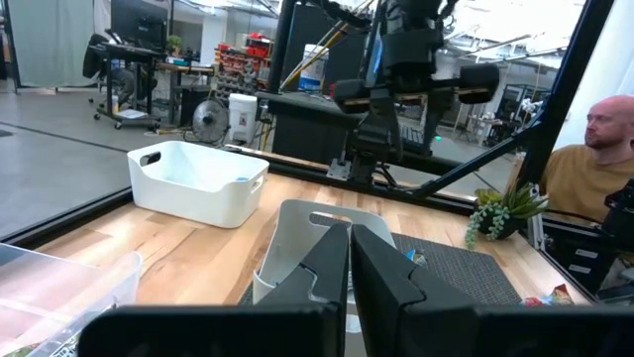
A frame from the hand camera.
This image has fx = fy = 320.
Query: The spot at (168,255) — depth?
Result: 0.490 meters
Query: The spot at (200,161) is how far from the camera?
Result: 0.772 meters
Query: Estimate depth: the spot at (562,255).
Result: 0.928 meters
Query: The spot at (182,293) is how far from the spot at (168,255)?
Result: 0.094 meters
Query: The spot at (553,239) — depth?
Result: 0.909 meters
